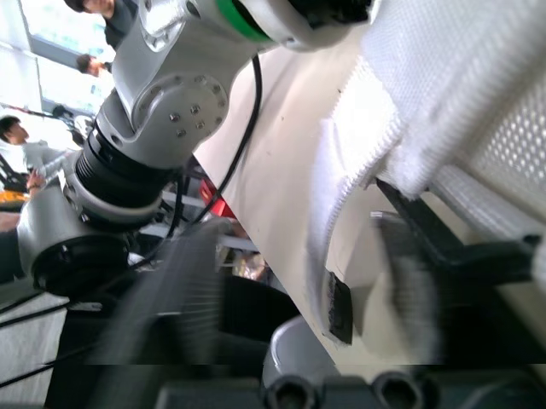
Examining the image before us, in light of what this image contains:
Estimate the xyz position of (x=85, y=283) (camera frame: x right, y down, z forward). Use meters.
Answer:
(-0.125, 0.050, 0.218)

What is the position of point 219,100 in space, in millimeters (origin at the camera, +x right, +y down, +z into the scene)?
(-28, -55, 170)

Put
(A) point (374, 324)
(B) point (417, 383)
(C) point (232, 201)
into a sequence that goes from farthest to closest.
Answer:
(C) point (232, 201) > (A) point (374, 324) > (B) point (417, 383)

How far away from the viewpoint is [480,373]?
0.062 metres

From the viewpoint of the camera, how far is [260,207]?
0.233m

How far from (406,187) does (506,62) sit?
0.108 feet

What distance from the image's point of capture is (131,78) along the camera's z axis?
155mm

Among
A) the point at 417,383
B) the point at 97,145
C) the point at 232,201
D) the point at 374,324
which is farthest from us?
the point at 232,201

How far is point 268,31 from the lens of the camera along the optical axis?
0.120 metres

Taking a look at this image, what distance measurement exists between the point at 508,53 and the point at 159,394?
97mm

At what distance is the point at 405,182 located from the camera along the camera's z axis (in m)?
0.079

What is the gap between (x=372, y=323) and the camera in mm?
127

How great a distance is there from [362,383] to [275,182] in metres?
0.168

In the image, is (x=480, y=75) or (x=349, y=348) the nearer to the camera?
(x=480, y=75)

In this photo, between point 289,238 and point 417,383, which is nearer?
point 417,383

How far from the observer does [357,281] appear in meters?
0.138

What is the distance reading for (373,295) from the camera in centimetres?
12.9

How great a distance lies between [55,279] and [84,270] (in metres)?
0.018

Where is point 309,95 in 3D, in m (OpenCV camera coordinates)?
(0.021, -0.069, 0.204)

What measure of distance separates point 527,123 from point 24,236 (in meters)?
0.255

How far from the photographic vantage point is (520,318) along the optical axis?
68 millimetres

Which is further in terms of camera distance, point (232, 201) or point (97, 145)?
point (232, 201)
